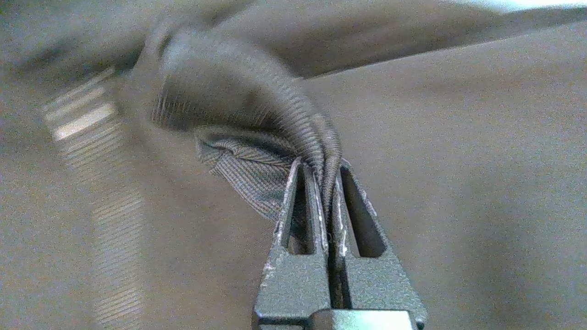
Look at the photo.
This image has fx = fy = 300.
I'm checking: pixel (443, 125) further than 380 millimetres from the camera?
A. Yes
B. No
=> B. No
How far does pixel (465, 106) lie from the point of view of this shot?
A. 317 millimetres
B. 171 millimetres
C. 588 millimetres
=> B. 171 millimetres
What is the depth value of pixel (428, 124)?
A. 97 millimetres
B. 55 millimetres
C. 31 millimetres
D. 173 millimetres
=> D. 173 millimetres
